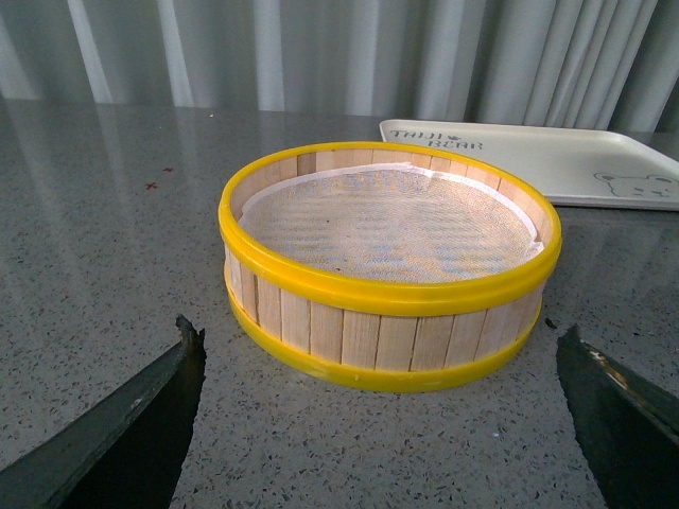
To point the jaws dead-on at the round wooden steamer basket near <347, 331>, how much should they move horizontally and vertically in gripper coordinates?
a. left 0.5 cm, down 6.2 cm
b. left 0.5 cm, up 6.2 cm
a
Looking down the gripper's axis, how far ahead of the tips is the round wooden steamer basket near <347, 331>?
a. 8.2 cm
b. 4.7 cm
a
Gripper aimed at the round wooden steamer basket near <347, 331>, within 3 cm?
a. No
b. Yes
a
